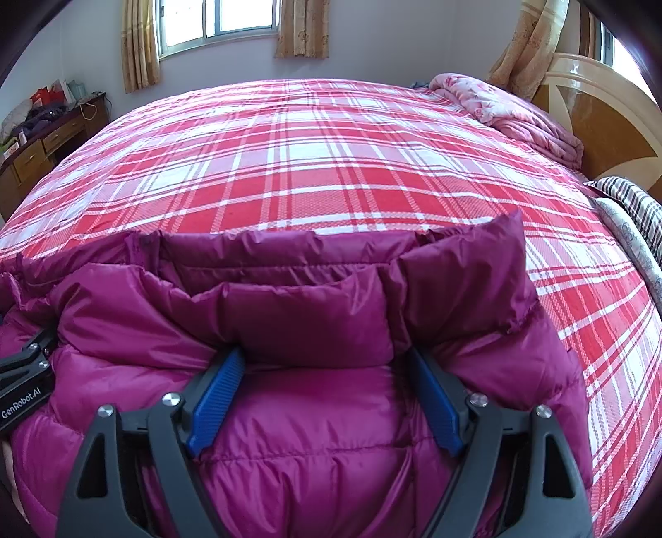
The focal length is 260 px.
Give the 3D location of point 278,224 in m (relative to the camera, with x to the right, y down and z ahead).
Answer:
(-0.031, -0.040, 0.171)

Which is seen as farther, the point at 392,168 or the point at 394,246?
the point at 392,168

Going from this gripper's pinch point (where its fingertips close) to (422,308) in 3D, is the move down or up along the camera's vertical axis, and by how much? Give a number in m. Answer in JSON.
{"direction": "up", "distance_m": 0.025}

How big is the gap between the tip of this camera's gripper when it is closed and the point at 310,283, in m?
0.04

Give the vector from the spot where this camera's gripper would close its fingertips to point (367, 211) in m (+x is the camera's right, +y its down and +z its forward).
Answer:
(0.033, -0.091, 0.059)

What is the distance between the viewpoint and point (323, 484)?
75mm

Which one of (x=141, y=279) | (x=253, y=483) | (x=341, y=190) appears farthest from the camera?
(x=341, y=190)

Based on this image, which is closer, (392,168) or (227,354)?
(227,354)

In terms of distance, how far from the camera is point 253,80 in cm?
135.5

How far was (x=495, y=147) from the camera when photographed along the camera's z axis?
0.38m

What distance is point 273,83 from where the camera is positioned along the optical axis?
710mm

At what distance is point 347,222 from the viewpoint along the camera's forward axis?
177 millimetres

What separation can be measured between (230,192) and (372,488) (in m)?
0.22

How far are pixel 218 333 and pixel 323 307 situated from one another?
1.91 inches

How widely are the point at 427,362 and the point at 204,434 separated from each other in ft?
0.29

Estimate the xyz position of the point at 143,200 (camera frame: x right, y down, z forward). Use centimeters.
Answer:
(-17.7, -8.1, 19.5)

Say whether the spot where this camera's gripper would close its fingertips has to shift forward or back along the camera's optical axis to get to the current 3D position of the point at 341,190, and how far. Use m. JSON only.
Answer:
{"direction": "forward", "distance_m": 0.075}

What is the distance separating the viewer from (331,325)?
99 millimetres

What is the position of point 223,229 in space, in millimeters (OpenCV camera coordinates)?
(-70, -37, 166)

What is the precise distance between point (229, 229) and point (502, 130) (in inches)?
30.96

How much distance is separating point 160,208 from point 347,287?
188mm

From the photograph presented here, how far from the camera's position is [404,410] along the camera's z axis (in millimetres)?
97

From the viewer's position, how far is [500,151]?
373mm

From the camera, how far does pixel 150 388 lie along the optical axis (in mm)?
88

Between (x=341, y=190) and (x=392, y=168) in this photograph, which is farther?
(x=392, y=168)

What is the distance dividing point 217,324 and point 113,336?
0.195 feet

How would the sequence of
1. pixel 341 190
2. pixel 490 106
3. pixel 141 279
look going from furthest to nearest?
pixel 490 106
pixel 341 190
pixel 141 279
